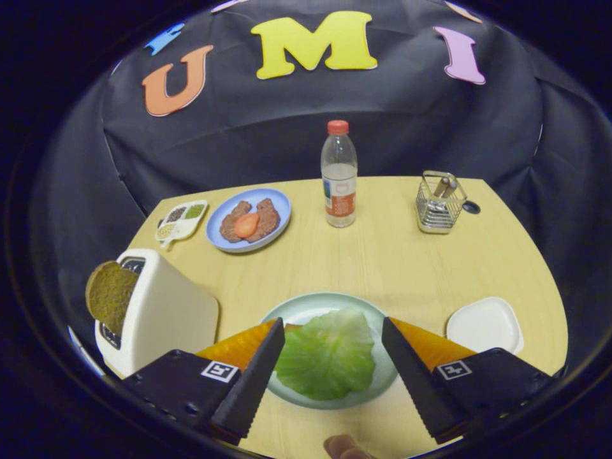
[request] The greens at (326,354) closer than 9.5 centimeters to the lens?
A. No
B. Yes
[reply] A
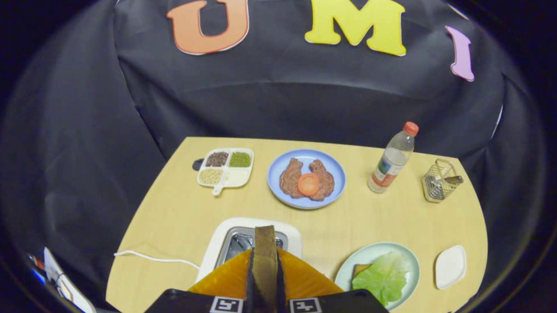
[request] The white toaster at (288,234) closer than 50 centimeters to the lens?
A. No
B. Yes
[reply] B
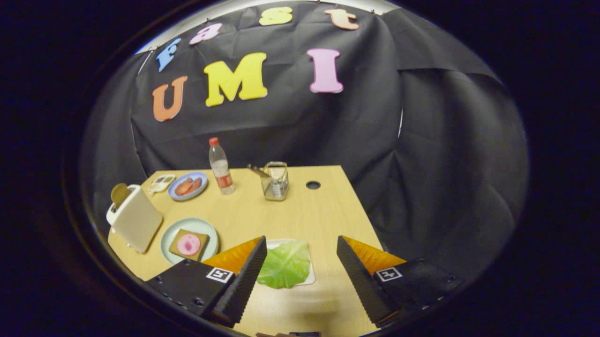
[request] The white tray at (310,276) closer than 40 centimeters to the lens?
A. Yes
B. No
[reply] A
